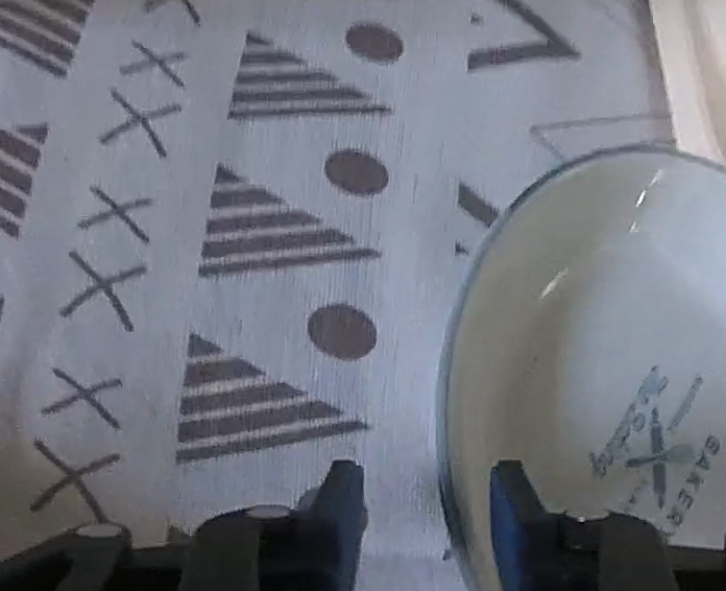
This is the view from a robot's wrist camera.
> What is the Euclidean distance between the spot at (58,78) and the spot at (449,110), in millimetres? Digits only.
112
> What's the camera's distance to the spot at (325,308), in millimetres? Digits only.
192
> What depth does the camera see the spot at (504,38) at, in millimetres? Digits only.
242
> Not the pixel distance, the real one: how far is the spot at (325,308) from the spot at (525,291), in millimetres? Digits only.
52
